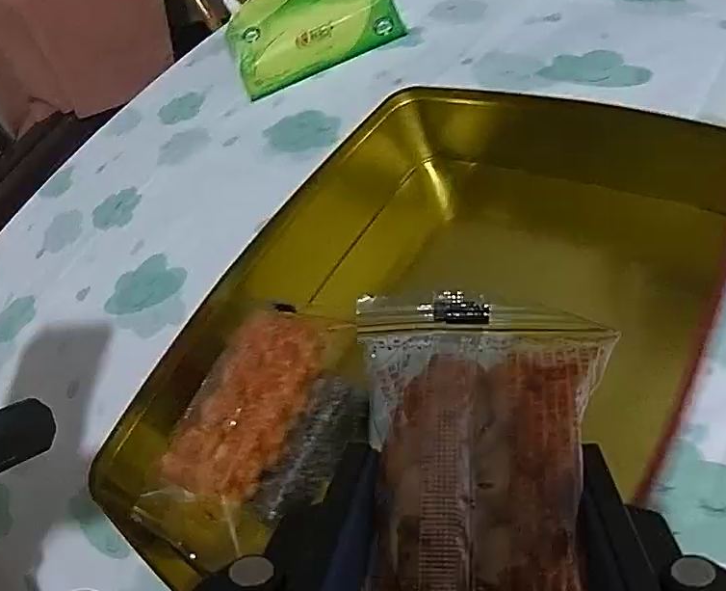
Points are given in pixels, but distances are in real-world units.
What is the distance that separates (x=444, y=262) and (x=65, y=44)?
2.016m

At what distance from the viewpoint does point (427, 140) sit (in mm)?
298

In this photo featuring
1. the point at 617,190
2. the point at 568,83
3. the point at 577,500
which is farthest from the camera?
the point at 568,83

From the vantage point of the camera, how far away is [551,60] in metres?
0.347

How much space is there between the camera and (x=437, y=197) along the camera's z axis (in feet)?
0.974

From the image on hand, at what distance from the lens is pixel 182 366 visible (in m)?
0.231

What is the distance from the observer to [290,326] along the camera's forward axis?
21.6 centimetres

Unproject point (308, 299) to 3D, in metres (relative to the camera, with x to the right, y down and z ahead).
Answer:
(-0.026, 0.002, 0.280)

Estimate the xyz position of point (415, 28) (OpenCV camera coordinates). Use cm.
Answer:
(3.6, -21.4, 44.3)

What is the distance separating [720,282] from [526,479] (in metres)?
0.104

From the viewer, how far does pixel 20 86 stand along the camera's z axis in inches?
74.91

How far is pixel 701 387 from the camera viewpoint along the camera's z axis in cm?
18.5

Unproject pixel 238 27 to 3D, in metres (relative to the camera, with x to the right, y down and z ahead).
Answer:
(-0.107, -0.213, 0.438)

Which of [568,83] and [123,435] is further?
[568,83]

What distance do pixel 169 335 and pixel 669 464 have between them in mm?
254

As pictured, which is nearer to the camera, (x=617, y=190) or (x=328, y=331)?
(x=328, y=331)

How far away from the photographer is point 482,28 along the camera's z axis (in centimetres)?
40.3

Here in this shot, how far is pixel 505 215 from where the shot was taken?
0.893ft

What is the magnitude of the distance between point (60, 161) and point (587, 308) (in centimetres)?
213.8

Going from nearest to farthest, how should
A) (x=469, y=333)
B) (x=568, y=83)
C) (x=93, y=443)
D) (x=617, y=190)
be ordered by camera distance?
(x=469, y=333) < (x=617, y=190) < (x=93, y=443) < (x=568, y=83)

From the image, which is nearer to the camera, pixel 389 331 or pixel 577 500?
pixel 577 500

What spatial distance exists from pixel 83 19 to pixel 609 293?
6.872 feet

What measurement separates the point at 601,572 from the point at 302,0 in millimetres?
444
